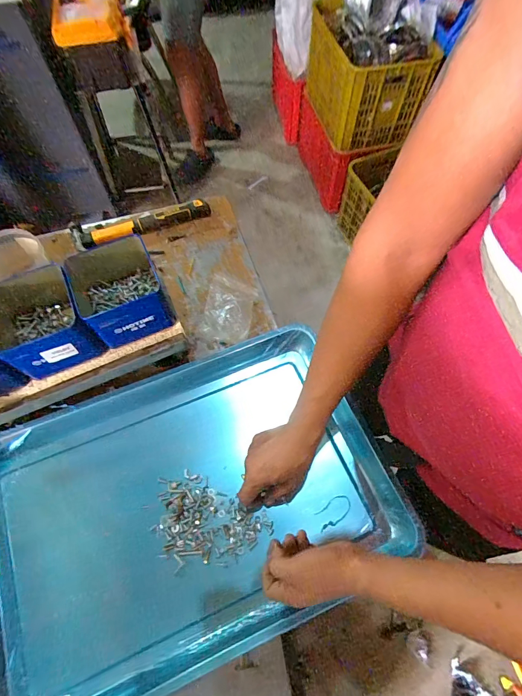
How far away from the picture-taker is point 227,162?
1909mm

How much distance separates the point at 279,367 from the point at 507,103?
458mm

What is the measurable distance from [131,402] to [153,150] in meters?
2.049

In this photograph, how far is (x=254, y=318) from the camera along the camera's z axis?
667mm

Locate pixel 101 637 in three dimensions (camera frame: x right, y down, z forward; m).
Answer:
(-0.213, 0.387, 0.461)

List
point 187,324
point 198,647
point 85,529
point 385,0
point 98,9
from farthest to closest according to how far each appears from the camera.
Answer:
point 98,9, point 385,0, point 187,324, point 85,529, point 198,647

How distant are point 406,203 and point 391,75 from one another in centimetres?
143.7

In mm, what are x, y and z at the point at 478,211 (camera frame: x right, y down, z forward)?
(188, -116, 311)

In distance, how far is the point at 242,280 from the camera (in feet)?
2.296

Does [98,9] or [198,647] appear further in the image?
[98,9]

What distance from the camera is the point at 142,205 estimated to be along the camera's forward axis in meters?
1.941

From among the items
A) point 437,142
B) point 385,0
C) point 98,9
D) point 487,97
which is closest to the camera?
point 487,97

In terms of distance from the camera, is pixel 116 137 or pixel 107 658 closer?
pixel 107 658

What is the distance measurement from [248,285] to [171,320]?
0.641ft

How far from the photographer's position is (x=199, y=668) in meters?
0.405

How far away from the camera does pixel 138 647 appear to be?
0.450 m

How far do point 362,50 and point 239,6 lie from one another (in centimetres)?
132.0

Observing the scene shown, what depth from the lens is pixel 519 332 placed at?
245mm

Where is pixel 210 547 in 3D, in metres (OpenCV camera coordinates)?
(-0.072, 0.286, 0.498)

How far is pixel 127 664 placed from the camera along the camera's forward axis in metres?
0.440

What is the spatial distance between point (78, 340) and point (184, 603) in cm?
38.7

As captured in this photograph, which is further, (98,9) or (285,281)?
(98,9)

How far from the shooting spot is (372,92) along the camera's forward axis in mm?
1418
